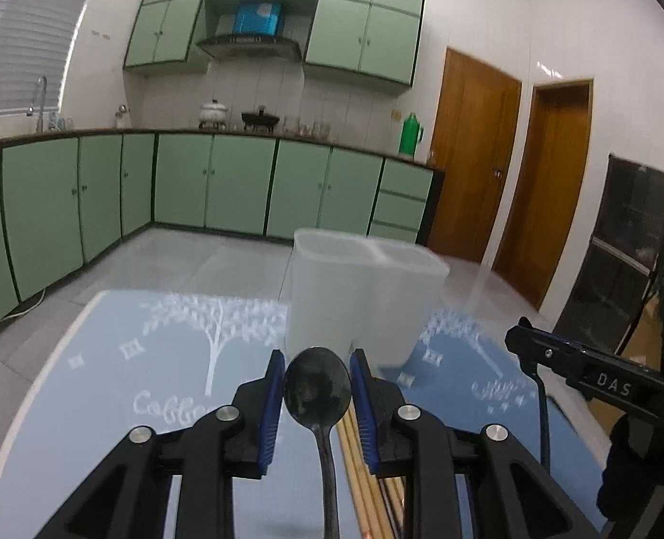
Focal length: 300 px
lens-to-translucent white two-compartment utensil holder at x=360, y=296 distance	0.9 ft.
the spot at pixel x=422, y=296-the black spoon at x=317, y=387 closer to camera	The black spoon at x=317, y=387.
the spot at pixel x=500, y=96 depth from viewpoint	7.1 ft.
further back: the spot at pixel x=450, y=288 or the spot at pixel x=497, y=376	The spot at pixel x=450, y=288.
